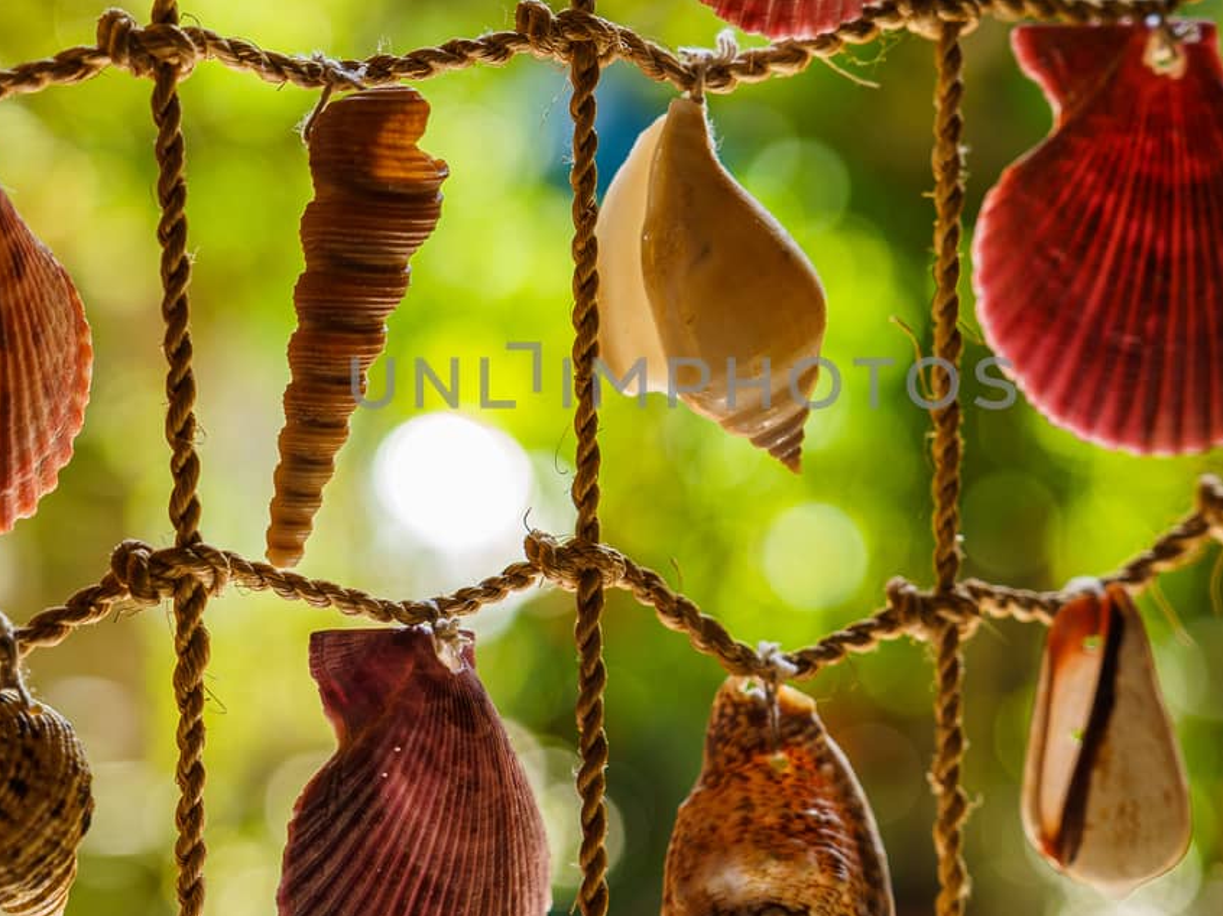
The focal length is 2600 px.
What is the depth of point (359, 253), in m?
0.288
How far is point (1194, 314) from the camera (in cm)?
32.4
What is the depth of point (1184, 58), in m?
0.320
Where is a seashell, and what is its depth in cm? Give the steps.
Pixel: (349, 286)
Edges: (284, 568), (395, 87)
Size in the image = sqrt((395 - 284)**2 + (568 - 87)**2) = 494 px
Actual size ~ 5.5 cm
Distance = focal length * actual size / size in the image = 2600 * 5.5 / 494 = 28.9 cm
